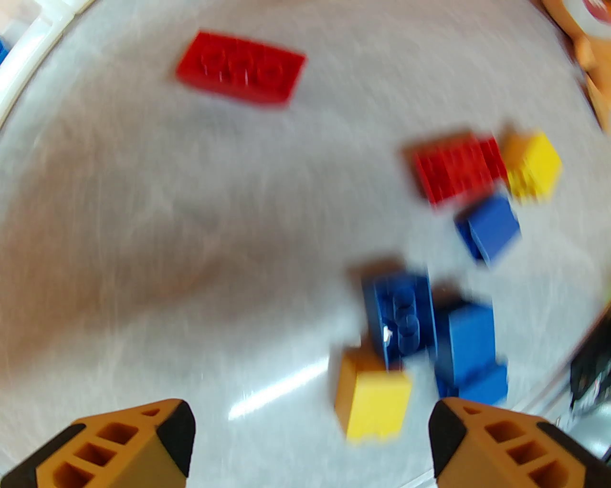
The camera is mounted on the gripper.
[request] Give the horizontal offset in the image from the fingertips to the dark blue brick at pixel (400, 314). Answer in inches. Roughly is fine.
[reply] About 2 inches right, I think.
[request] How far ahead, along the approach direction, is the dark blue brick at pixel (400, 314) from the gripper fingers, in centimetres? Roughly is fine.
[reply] 6 centimetres.
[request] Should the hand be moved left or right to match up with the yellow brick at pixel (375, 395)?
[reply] It's right for the yellow brick at pixel (375, 395).
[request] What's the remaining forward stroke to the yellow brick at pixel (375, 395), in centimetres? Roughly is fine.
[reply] 4 centimetres along the approach axis.
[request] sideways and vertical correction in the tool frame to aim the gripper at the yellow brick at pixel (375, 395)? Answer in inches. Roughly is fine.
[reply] Shift 2 inches right and 2 inches down.
